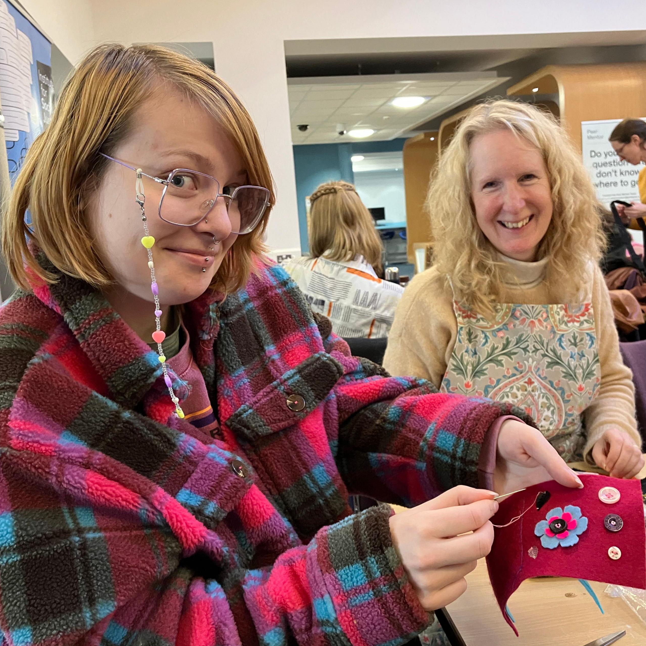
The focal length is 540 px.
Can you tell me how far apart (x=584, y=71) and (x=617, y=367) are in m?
3.81

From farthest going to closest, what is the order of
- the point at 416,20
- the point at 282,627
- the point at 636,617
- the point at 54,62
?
the point at 416,20
the point at 54,62
the point at 636,617
the point at 282,627

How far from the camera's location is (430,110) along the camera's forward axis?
6.20 m

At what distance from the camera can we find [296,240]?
3702mm

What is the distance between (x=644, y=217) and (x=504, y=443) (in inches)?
104

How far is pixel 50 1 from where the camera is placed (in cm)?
220

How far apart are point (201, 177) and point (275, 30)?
329 centimetres

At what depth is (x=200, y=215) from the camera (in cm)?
70

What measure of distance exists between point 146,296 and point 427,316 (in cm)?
94

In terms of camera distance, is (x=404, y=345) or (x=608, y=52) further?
(x=608, y=52)

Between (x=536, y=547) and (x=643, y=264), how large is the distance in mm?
2647

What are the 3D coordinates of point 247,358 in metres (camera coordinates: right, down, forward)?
(-0.12, 0.06, 0.87)

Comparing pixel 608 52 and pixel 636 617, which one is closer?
pixel 636 617

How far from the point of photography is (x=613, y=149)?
14.1 ft

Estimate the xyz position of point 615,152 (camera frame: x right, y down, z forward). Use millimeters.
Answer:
(2369, -1378, 4357)

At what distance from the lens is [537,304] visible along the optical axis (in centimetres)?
148

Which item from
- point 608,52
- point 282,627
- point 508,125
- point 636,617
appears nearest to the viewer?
point 282,627

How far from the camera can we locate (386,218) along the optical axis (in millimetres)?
11257

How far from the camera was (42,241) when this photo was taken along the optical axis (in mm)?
692

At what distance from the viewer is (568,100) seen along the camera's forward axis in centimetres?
435

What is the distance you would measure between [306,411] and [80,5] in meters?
3.04

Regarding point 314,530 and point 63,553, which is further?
point 314,530

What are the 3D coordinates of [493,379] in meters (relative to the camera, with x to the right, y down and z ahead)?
(0.46, 0.15, 1.44)
